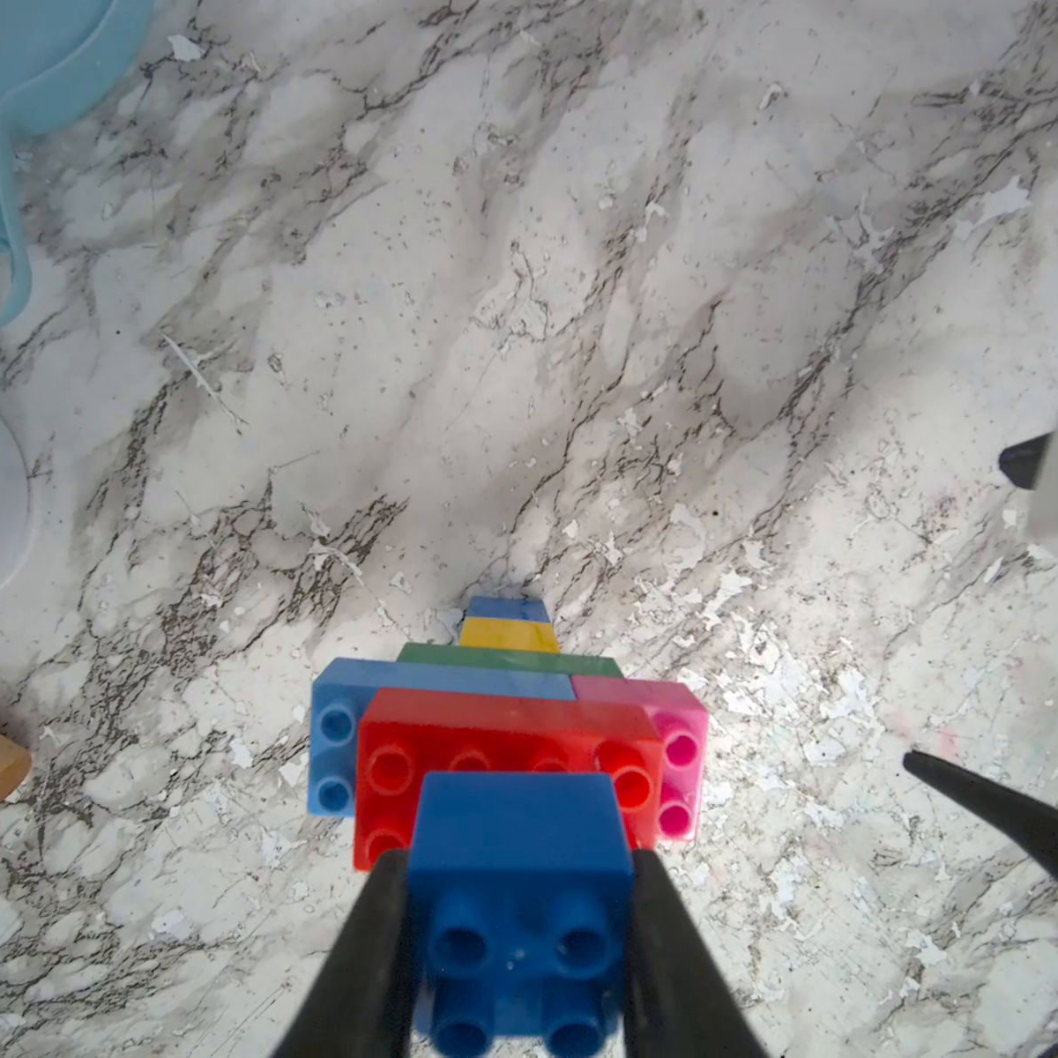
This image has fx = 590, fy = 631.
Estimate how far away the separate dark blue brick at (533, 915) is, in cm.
7.3
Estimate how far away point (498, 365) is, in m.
0.249
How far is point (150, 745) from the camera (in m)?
0.262
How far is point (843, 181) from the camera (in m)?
0.245
